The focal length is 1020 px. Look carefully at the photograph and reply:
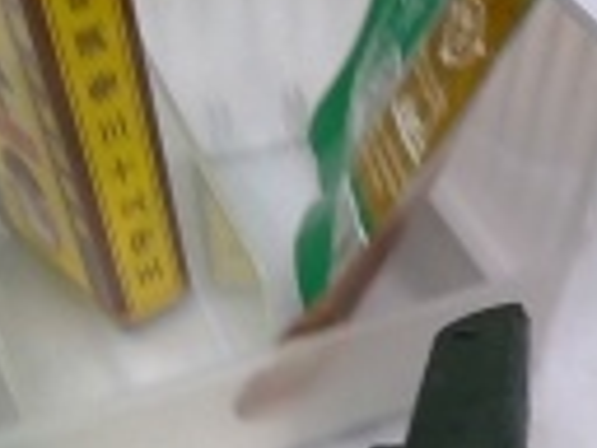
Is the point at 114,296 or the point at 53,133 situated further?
the point at 114,296

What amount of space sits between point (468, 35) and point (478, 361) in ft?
0.42

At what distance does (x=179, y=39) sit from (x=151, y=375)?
10.5cm

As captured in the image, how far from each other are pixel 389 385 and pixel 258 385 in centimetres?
4.0

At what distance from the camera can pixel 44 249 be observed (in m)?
0.30

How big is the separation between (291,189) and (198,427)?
12.3cm

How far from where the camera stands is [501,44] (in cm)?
19.3

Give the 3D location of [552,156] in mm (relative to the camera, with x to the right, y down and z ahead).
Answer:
(67, -19, 266)

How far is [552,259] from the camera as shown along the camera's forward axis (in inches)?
9.64

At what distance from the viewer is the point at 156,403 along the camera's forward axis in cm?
21.6

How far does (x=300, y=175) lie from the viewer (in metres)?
0.34

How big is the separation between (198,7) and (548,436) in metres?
0.17

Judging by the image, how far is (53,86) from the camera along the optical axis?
0.24 metres

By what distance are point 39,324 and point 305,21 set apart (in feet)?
0.40

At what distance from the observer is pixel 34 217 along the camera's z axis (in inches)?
11.49

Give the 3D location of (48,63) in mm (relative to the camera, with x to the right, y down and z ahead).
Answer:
(-50, -33, 236)

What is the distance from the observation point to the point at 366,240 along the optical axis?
22.8cm

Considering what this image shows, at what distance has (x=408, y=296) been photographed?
30.5 cm

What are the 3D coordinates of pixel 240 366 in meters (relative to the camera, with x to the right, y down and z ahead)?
(-0.011, 0.030, 0.219)
